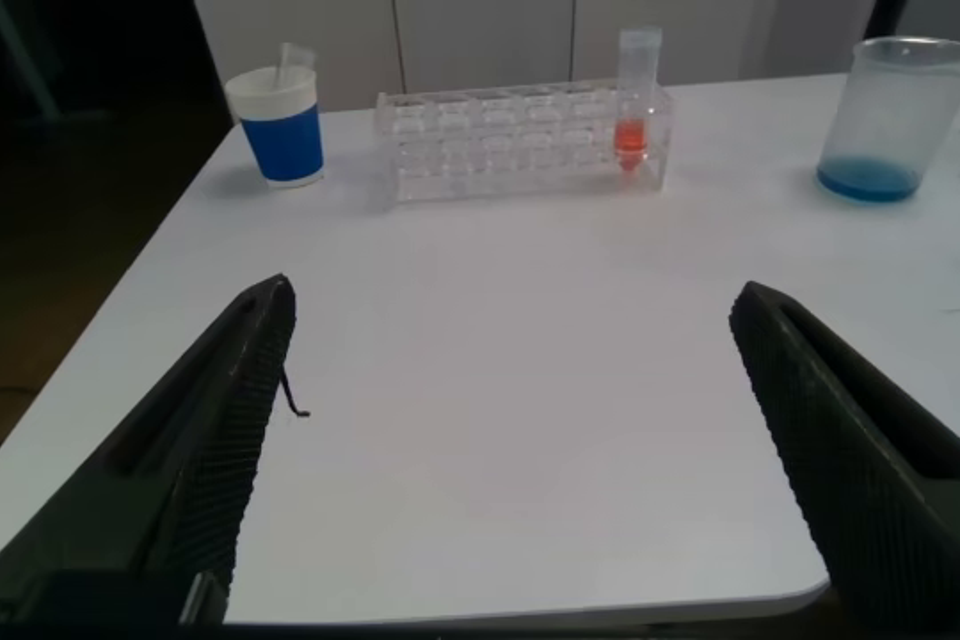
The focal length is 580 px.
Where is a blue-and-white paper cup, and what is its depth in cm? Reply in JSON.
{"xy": [278, 109], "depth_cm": 48.3}
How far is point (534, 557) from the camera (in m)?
0.252
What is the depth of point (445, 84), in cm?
137.3
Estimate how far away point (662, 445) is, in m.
0.291
